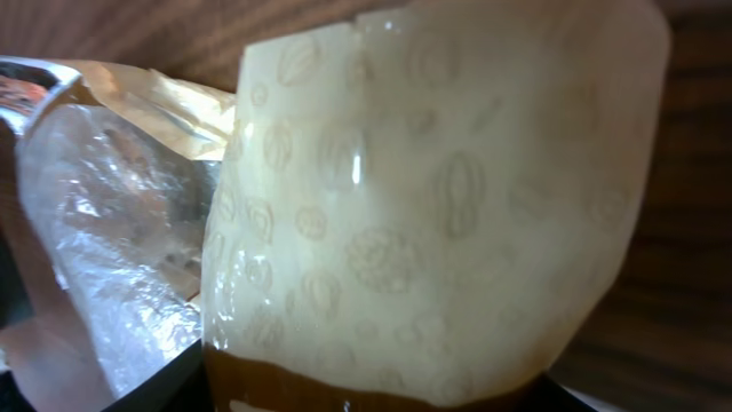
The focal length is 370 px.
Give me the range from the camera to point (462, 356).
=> 2.6 inches.
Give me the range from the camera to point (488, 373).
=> 2.6 inches.
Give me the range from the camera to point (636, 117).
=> 2.6 inches.
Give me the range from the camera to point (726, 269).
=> 2.6 inches.
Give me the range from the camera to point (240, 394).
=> 2.8 inches.
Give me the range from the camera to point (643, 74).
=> 2.5 inches.
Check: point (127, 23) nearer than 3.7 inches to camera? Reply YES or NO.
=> NO.
